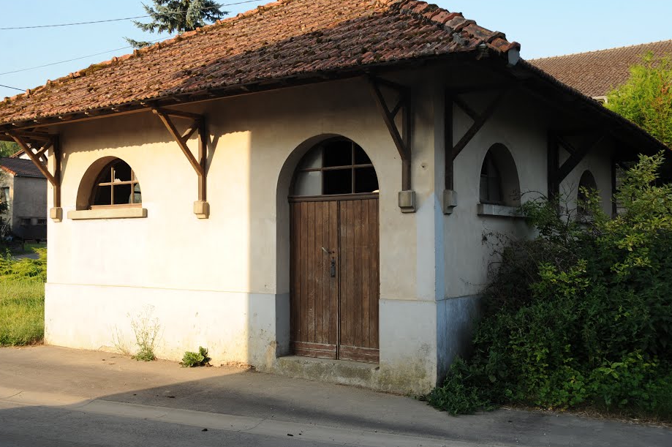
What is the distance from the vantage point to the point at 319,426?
244 inches

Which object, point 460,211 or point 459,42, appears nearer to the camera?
point 459,42

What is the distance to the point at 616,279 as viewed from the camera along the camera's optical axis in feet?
23.7

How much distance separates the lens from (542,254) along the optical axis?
313 inches

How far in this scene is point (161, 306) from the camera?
918 centimetres

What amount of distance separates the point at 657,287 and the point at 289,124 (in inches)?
179

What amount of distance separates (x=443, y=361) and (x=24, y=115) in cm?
668

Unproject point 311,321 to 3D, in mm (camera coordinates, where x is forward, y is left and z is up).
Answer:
(8286, 312, -1227)

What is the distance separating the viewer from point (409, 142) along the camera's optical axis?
731cm

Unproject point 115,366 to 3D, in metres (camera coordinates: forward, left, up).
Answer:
(8.79, 2.93, -1.90)

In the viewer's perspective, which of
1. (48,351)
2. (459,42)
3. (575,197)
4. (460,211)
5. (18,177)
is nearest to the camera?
(459,42)

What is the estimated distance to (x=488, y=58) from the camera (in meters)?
6.10

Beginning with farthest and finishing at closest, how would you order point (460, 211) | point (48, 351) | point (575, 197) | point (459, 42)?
1. point (575, 197)
2. point (48, 351)
3. point (460, 211)
4. point (459, 42)

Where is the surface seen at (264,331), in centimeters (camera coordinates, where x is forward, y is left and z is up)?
(830, 90, -135)

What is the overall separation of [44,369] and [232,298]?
2.62 m

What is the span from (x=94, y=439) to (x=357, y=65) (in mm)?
4194

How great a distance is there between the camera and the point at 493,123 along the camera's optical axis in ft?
28.1

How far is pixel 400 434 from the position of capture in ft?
19.5

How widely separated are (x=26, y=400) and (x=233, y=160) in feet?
12.2

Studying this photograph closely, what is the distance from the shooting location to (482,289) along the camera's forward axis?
26.7ft

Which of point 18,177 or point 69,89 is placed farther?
point 18,177

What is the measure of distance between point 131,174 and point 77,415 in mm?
4624

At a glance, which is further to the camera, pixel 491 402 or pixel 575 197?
pixel 575 197
